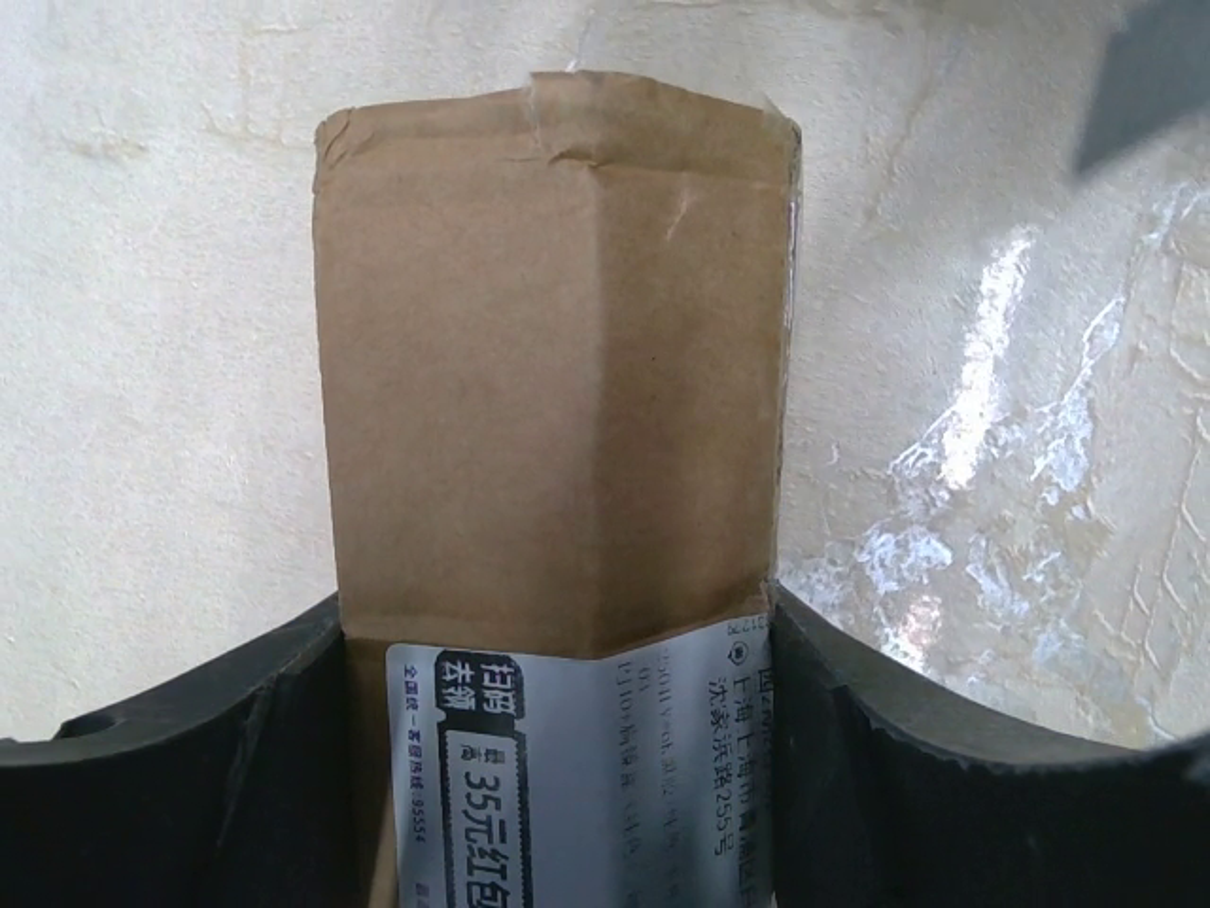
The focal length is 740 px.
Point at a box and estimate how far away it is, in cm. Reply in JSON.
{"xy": [553, 260], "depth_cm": 9.1}
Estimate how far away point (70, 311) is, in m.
0.20
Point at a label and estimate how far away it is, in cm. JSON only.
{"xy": [602, 784], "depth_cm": 9.4}
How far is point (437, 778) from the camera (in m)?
0.10
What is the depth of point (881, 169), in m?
0.17
